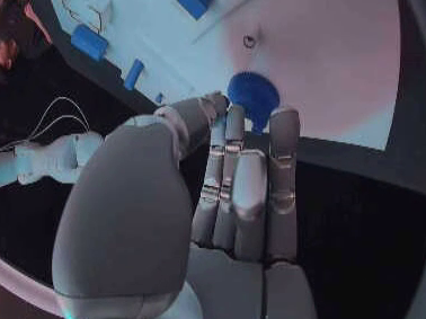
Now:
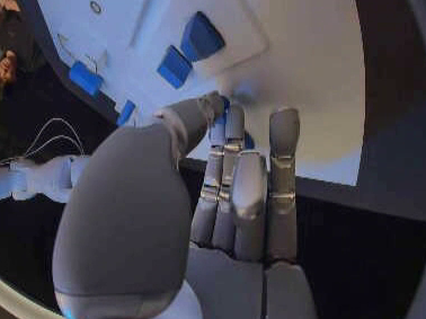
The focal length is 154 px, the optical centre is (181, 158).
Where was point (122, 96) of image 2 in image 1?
[129, 56]
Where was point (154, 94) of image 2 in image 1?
[166, 45]
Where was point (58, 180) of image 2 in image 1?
[63, 161]
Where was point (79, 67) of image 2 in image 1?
[82, 30]
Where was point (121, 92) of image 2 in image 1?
[128, 52]
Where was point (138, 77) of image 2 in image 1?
[147, 26]
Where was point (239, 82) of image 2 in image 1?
[269, 14]
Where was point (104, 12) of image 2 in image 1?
out of view
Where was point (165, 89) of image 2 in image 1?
[178, 36]
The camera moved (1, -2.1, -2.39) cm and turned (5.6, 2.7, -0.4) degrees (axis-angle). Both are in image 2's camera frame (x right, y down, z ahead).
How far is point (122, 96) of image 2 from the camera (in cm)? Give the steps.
In image 1: (129, 56)
Lens distortion: too large to triangulate
Estimated depth ≈ 25.6 cm
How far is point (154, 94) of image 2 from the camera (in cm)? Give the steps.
In image 1: (166, 45)
Lens distortion: too large to triangulate
Estimated depth ≈ 19.0 cm
